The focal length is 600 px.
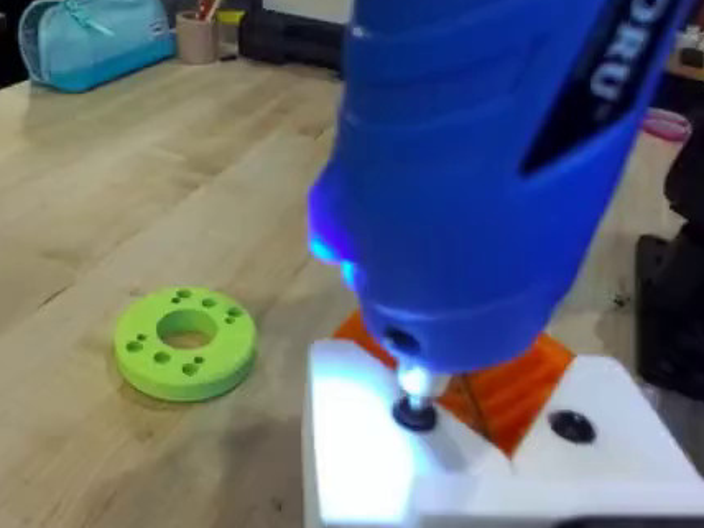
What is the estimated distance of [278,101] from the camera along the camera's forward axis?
0.760 meters

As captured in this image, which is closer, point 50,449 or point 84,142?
point 50,449

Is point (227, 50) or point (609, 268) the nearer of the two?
point (609, 268)

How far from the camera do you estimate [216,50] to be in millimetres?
850

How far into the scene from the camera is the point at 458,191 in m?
0.111

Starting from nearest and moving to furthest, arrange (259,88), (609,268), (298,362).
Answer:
(298,362) < (609,268) < (259,88)

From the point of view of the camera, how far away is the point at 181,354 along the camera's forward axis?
1.156 ft

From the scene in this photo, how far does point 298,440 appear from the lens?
0.343 m

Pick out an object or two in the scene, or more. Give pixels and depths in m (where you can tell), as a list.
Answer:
- screwdriver [486, 145]: 0.107 m
- holder [486, 472]
- bench [92, 178]: 0.540 m
- lime disc [186, 341]: 0.382 m

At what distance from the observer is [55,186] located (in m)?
0.517

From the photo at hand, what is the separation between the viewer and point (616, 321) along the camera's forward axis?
19.13 inches

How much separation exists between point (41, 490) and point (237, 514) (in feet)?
0.330

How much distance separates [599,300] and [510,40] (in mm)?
448

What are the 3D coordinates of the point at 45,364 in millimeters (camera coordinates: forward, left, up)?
(354, 191, -63)

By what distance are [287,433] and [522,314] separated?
0.242m

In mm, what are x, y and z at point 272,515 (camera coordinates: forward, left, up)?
(303, 41, -128)

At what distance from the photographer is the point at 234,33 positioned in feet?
3.036

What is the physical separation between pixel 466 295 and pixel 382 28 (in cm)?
5.4
